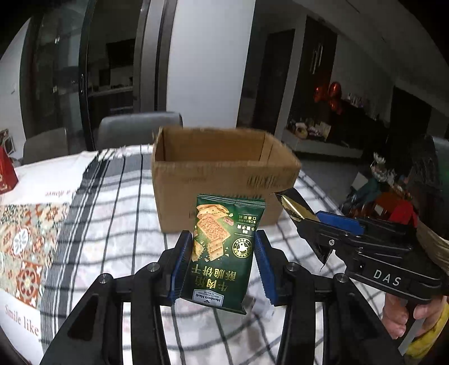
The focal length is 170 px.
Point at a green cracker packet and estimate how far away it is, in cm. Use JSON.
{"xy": [217, 278], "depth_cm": 10.4}
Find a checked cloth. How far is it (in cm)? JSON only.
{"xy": [111, 232], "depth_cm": 28.1}
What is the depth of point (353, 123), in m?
2.341
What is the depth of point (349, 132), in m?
2.430
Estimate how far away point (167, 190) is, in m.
0.238
